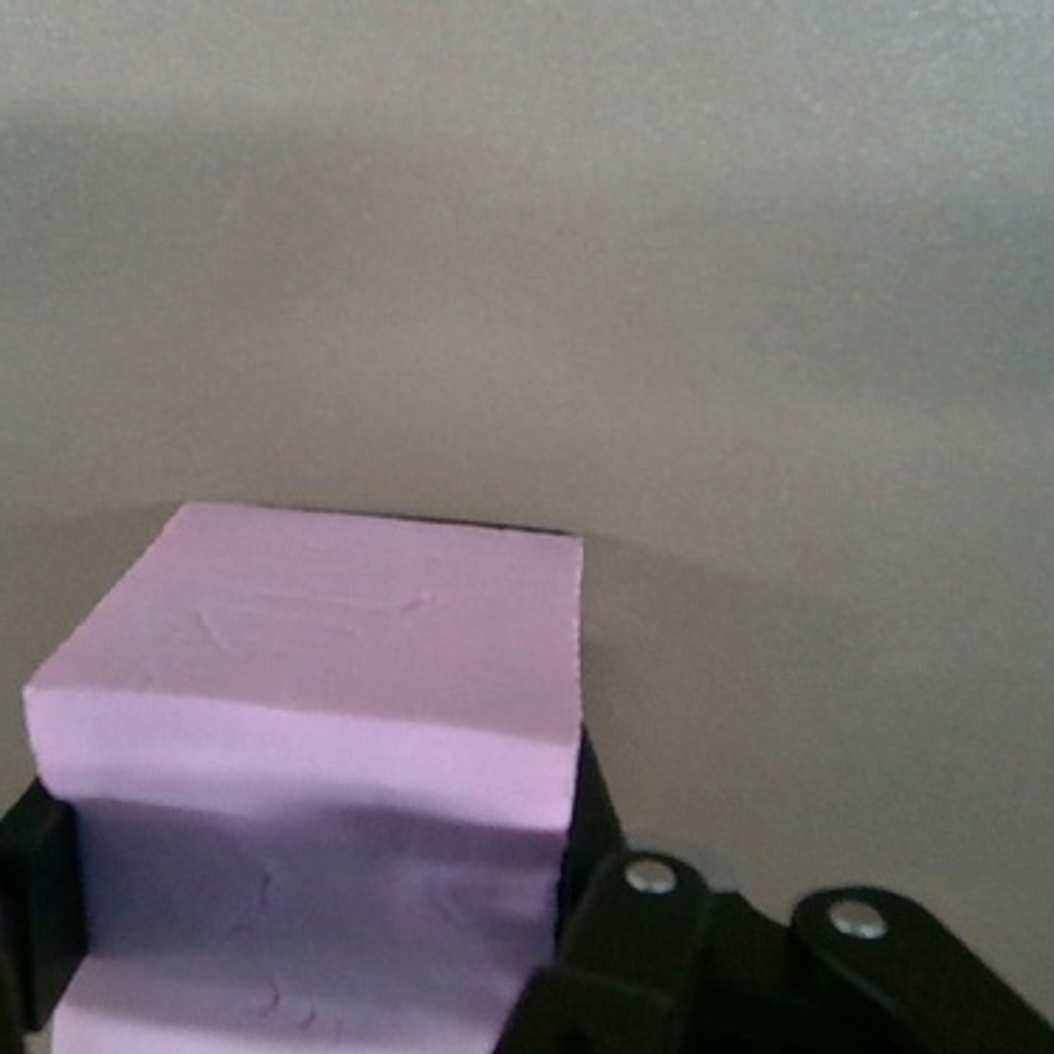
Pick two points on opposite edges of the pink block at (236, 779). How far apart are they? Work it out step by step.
Physical span ~ 5.9 cm
Opposite edges: (43, 779), (573, 779)
Apparent span = 573 - 43 = 530 px
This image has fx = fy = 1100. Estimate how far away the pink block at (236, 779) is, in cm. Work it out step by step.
Depth = focal length * physical span / apparent span = 1100 * 5.9 / 530 = 12.2 cm
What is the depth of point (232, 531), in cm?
16.1
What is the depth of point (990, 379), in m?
0.16
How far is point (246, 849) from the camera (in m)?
0.12
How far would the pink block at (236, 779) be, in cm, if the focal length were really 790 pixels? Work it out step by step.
Depth = focal length * physical span / apparent span = 790 * 5.9 / 530 = 8.8 cm
